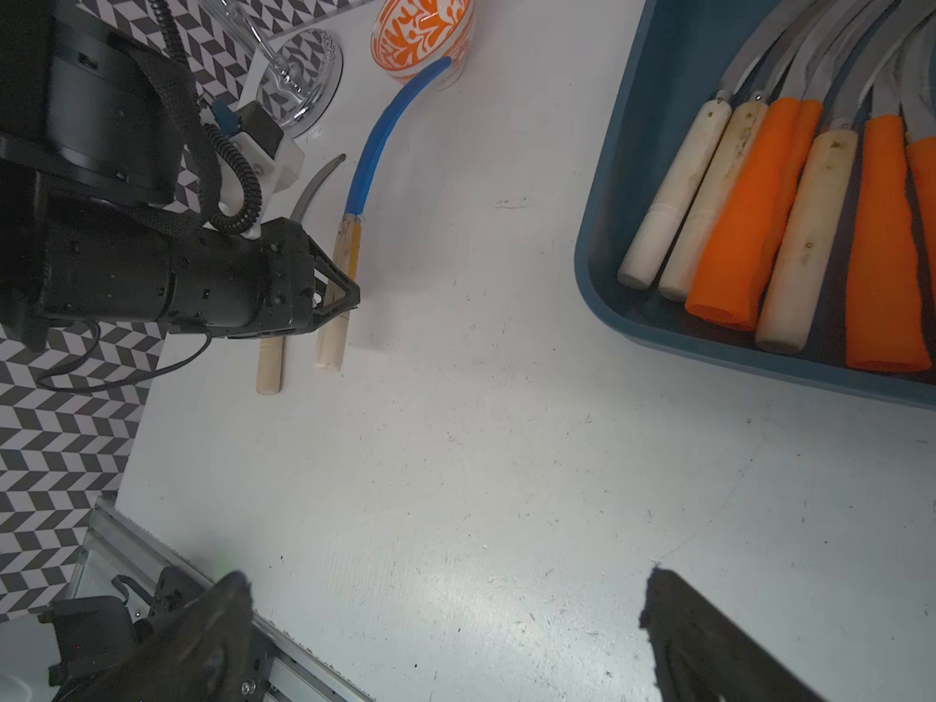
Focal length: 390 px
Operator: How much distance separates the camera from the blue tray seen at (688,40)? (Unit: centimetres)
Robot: It's 29.5cm away.
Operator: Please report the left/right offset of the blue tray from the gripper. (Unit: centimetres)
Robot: Roughly 20.1cm to the right.
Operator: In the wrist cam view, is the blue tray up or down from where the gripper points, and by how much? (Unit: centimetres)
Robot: Offset is 15.6cm up.
